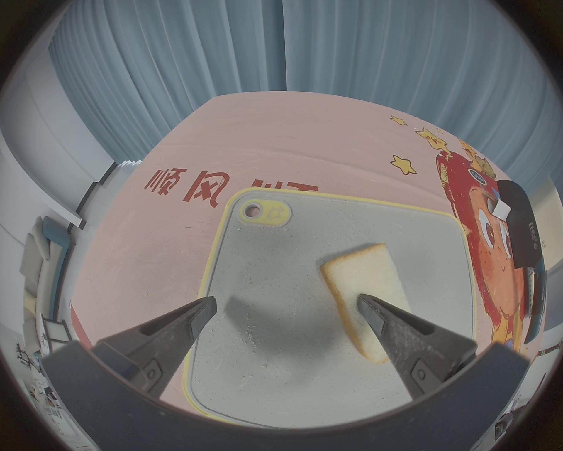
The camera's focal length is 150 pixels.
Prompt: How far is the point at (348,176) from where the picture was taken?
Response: 15.2 cm

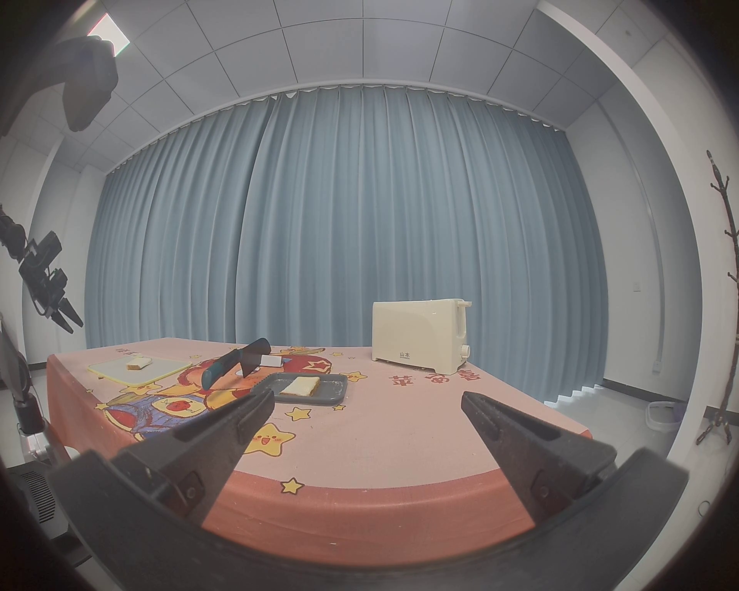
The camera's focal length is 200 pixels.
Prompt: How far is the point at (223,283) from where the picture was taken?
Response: 118.6 cm

